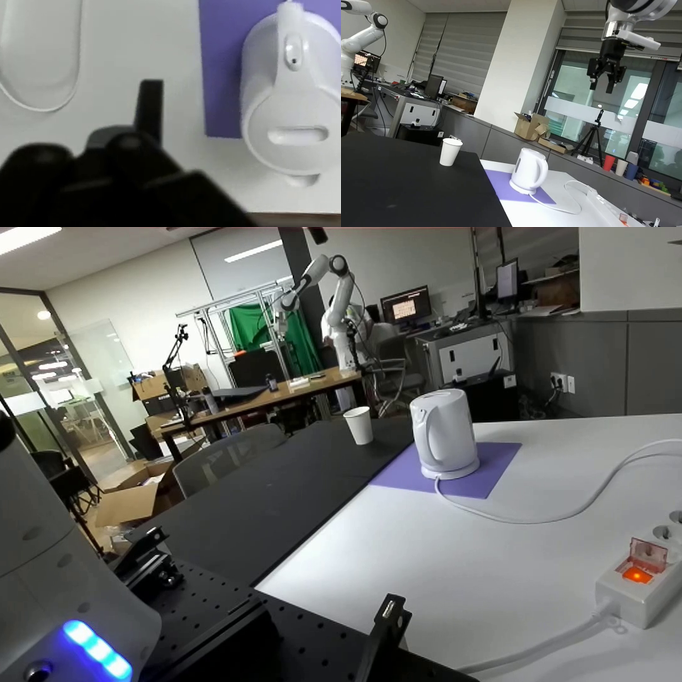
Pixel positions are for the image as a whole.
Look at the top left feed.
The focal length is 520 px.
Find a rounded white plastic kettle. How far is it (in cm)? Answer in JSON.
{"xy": [298, 120], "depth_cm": 57.0}
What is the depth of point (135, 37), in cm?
73.6
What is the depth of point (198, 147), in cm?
80.6
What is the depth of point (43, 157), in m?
0.111
